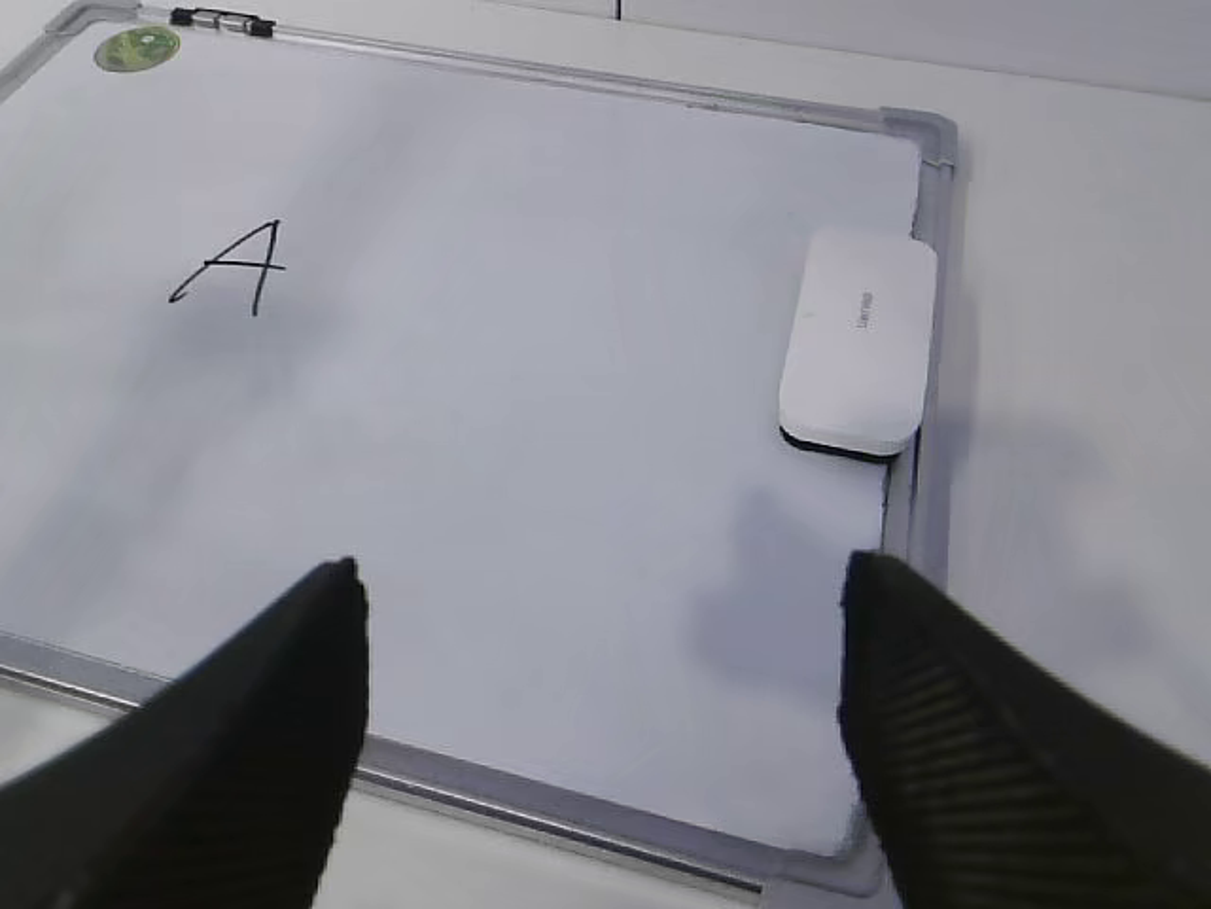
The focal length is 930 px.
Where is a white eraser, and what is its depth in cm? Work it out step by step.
Location: (856, 377)
Edge pixels: (792, 333), (930, 353)
Size in the image = √((930 - 792)² + (353 - 333)²) = 139 px
Physical size ≈ 6.2 cm
Distance from the camera = focal length × physical size / size in the image = 930 × 6.2 / 139 = 41.5 cm
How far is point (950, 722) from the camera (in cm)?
8.9
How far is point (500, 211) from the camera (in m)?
0.53
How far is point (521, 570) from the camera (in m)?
0.39
